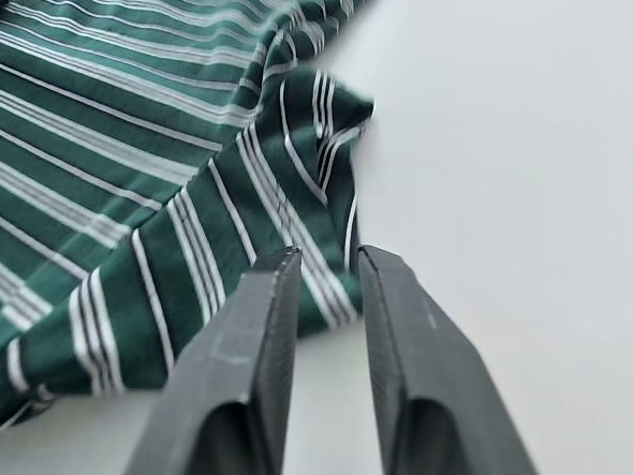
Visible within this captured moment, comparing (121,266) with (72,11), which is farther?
(72,11)

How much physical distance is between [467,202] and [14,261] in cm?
22.5

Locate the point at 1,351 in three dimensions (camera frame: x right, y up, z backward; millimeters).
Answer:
(-129, -47, -132)

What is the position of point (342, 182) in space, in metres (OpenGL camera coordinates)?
(0.013, 0.027, -0.162)

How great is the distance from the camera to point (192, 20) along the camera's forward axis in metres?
0.228

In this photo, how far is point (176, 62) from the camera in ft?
0.694

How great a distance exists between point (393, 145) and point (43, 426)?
0.211m

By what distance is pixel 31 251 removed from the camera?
16.6cm

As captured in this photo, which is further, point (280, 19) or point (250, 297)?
point (280, 19)

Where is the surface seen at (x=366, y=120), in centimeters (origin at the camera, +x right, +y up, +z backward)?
(2.8, 6.4, -18.2)

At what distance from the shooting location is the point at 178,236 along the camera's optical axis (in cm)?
15.0

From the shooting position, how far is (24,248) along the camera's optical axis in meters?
0.166

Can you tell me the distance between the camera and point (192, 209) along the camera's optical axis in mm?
155

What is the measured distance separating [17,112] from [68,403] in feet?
0.604

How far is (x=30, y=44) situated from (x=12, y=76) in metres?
0.030

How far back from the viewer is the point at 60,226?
17.1 centimetres

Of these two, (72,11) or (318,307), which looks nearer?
(318,307)

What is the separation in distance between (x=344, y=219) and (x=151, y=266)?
3.53 inches

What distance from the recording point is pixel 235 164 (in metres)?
0.162

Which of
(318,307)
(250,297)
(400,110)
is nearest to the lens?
(250,297)

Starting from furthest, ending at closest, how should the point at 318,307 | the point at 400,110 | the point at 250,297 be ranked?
the point at 400,110
the point at 318,307
the point at 250,297

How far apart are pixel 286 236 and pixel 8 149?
0.604 ft

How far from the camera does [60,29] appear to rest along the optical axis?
0.238 m
